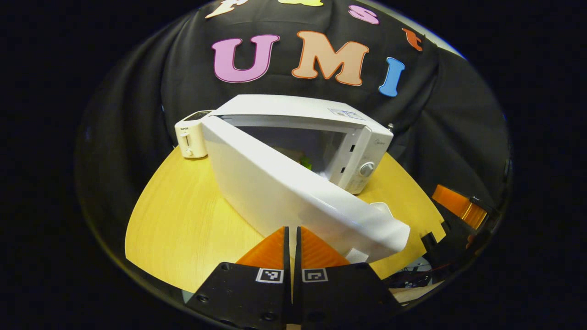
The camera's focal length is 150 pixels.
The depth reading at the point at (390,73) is 18 inches.
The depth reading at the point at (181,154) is 19 inches.
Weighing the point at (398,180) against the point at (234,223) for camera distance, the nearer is the point at (234,223).
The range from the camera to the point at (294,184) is 5 inches.
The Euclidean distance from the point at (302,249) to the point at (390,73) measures 34 inches.
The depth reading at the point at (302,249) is 4 inches.
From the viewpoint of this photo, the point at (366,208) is 4 inches away.
